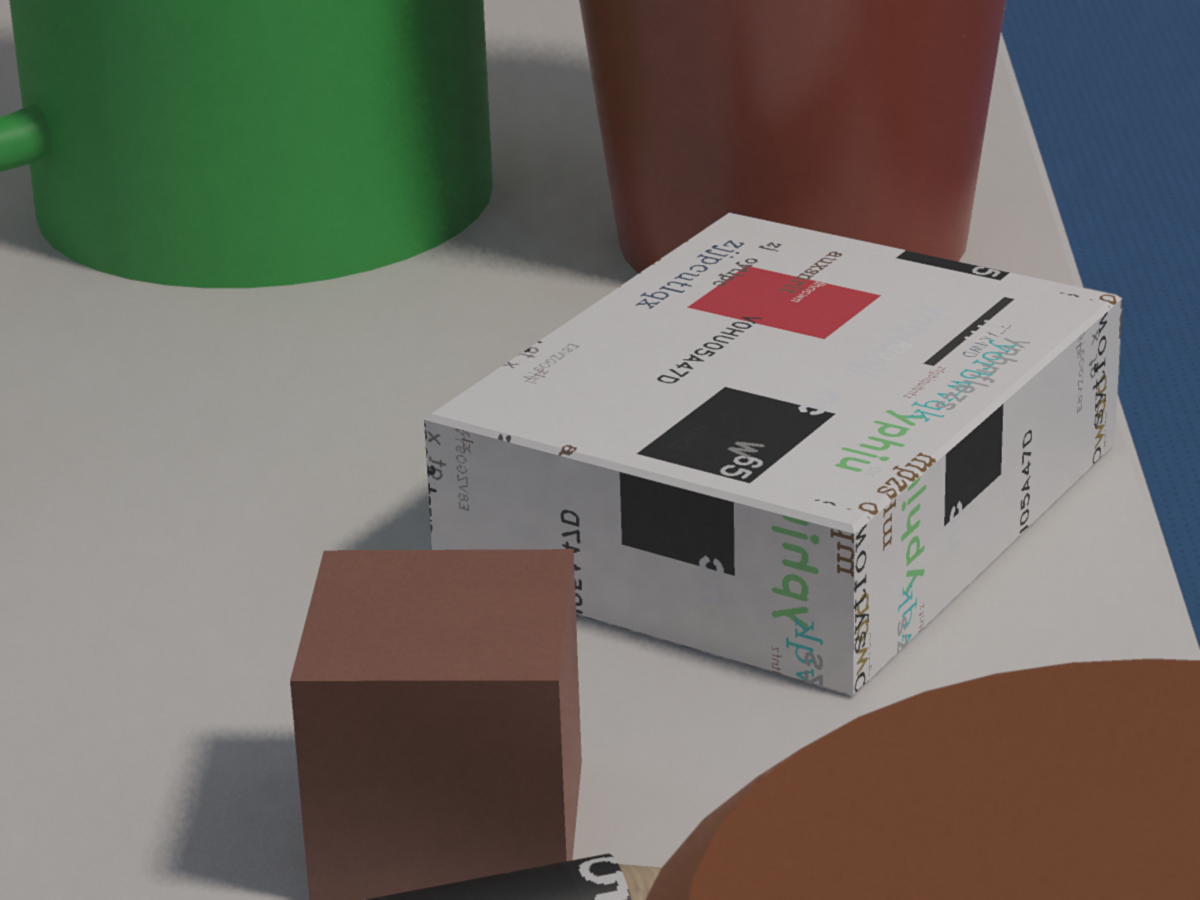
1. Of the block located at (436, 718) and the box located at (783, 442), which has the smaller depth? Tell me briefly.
The block is closest.
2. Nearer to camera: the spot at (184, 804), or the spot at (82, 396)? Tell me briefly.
The spot at (184, 804) is closer to the camera.
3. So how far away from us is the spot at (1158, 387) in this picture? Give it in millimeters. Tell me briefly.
Roughly 2428 millimetres.
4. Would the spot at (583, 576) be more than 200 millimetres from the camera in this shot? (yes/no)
Yes
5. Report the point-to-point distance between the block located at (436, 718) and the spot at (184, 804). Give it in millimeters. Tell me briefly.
The distance is about 51 millimetres.
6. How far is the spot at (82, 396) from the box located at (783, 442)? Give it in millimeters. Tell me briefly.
Roughly 140 millimetres in a straight line.
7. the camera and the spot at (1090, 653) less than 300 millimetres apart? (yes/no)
No
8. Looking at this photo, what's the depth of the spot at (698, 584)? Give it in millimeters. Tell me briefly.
That's 433 millimetres.
